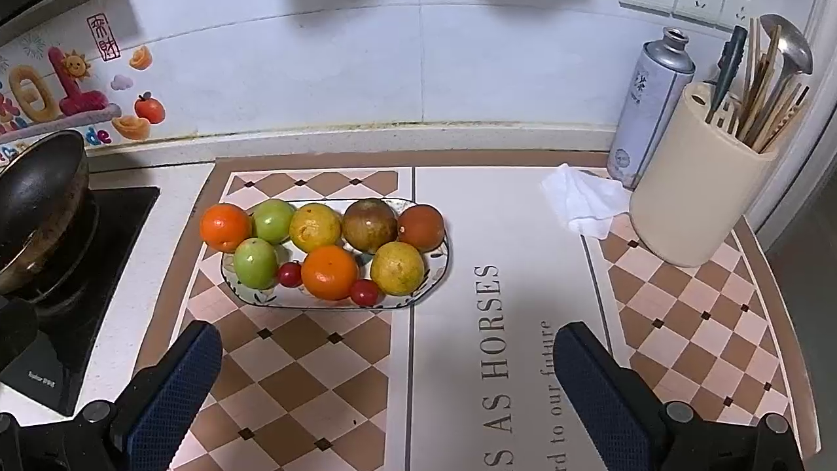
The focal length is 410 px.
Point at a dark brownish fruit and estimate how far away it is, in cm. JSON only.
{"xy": [368, 223], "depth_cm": 44.6}
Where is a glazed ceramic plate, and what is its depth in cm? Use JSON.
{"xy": [277, 297], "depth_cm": 44.5}
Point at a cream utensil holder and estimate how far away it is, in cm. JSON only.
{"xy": [703, 179], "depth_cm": 34.8}
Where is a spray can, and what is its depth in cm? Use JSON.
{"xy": [663, 73], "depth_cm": 39.1}
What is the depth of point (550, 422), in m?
0.336
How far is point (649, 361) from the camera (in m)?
0.359
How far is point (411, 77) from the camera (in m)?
0.527
